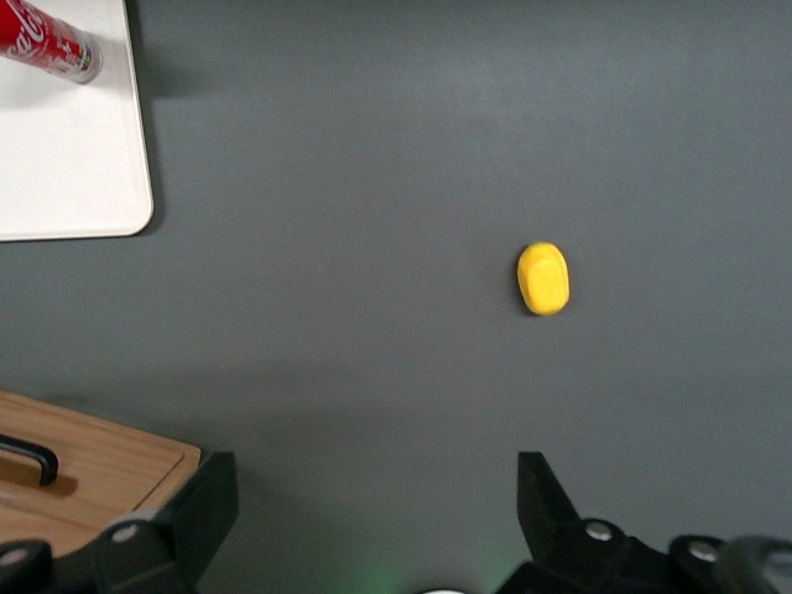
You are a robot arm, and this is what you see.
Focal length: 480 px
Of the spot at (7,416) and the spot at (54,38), the spot at (7,416) is lower.
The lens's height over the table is 0.538 meters.
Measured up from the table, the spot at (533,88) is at 0.000 meters.
